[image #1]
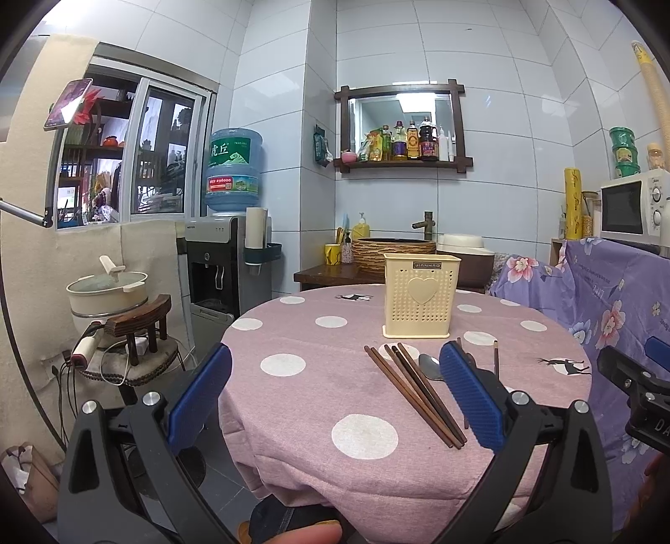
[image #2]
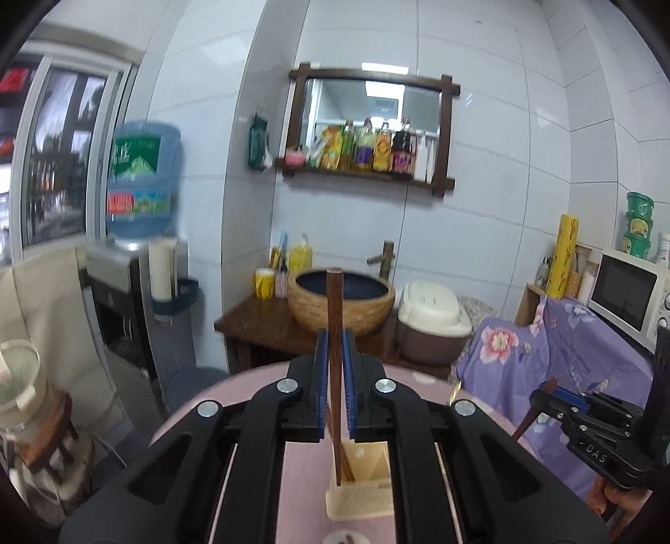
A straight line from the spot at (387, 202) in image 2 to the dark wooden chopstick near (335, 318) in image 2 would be 102 centimetres long.
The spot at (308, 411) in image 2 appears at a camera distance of 7 centimetres.
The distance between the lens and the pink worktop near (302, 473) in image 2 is 34 centimetres.
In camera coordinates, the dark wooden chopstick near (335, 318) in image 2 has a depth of 12 centimetres.
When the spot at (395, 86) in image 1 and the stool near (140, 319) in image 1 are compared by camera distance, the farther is the spot at (395, 86) in image 1.
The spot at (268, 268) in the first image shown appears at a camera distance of 122 centimetres.
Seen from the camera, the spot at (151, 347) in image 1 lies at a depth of 53 centimetres.
